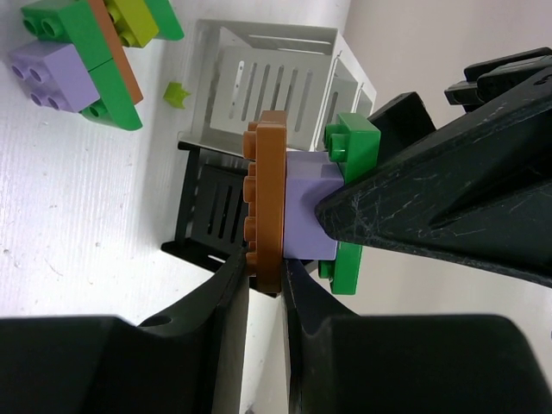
the purple brick seen at (50,66) real width: 3.2 centimetres.
the purple brick seen at (50,66) or the green brick seen at (114,109) nearer camera: The purple brick.
